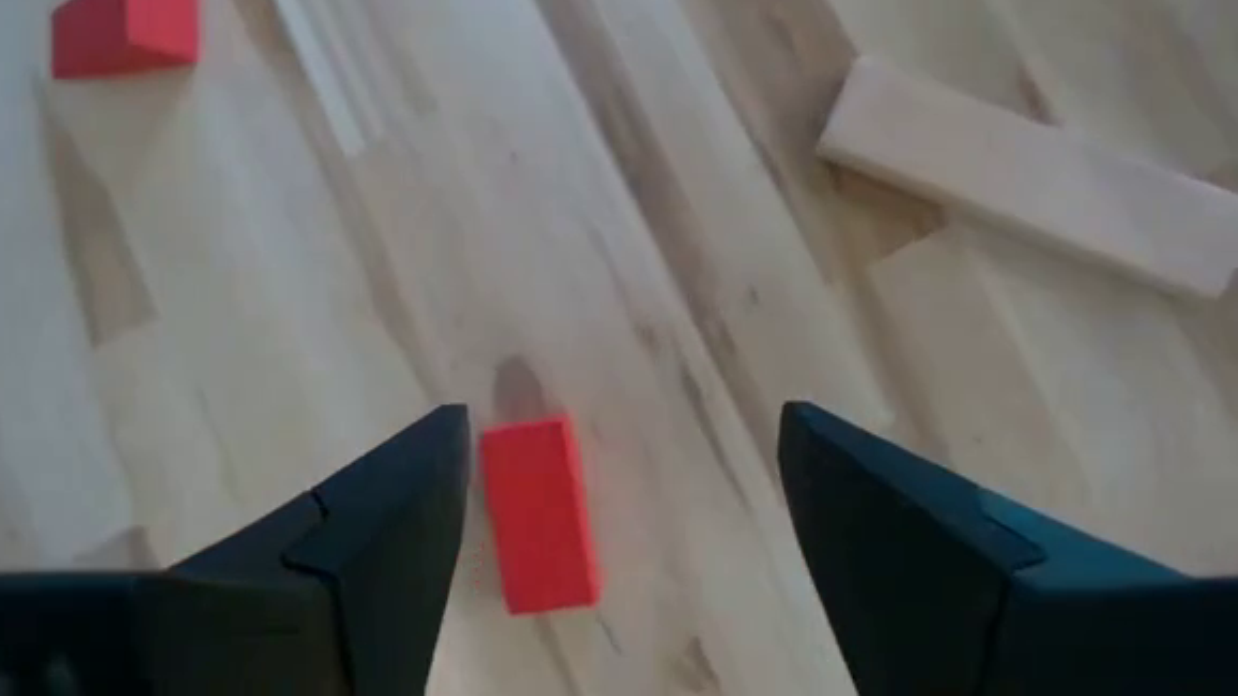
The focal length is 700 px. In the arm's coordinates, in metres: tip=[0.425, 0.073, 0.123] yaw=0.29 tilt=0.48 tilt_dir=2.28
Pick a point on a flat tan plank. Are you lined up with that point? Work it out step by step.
Flat tan plank: at (1035, 178)
Going straight down, the gripper lands at: (675, 397)
Error right in the picture ~ 0.110 m
Error up in the picture ~ 0.067 m
Picture right, in the arm's axes = (cos(yaw), sin(yaw)) = (cos(0.29), sin(0.29)) = (0.958, 0.286)
Picture up, in the arm's axes = (-sin(yaw), cos(yaw)) = (-0.286, 0.958)
Move = error right * picture right + error up * picture up = 0.110 * (0.958, 0.286) + 0.067 * (-0.286, 0.958) = (0.086, 0.096) m
New position = tip + move = (0.425, 0.073) + (0.086, 0.096) = (0.511, 0.169) m
Length of the move = sqrt(0.086**2 + 0.096**2) = 0.129 m
Lined up (within 0.02 m)? 0.129 >= 0.02, so no
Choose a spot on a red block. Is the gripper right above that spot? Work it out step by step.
Red block: at (536, 508)
Going straight down, the gripper lands at: (675, 397)
Error right in the picture ~ -0.044 m
Error up in the picture ~ -0.037 m
Picture right, in the arm's axes = (cos(yaw), sin(yaw)) = (cos(0.29), sin(0.29)) = (0.958, 0.286)
Picture up, in the arm's axes = (-sin(yaw), cos(yaw)) = (-0.286, 0.958)
Move = error right * picture right + error up * picture up = -0.044 * (0.958, 0.286) + (-0.037) * (-0.286, 0.958) = (-0.032, -0.048) m
New position = tip + move = (0.425, 0.073) + (-0.032, -0.048) = (0.393, 0.025) m
Length of the move = sqrt((-0.032)**2 + (-0.048)**2) = 0.058 m
Lined up (within 0.02 m)? 0.058 >= 0.02, so no
